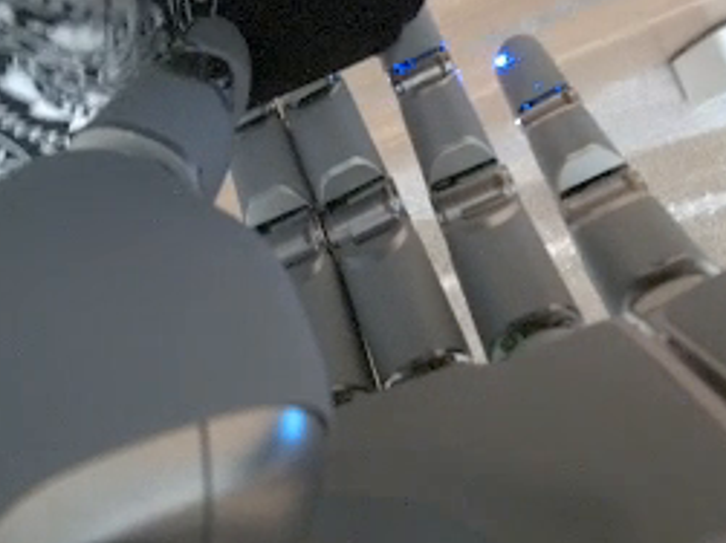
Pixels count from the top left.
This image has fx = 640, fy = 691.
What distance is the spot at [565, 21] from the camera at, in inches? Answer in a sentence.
In this image, the depth of the spot at [565, 21] is roughly 13.0in.
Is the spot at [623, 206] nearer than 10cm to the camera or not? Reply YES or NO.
NO
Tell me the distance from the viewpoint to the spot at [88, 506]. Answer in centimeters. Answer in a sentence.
In this image, the depth of the spot at [88, 506] is roughly 4.6cm.
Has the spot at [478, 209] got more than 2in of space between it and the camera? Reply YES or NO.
YES
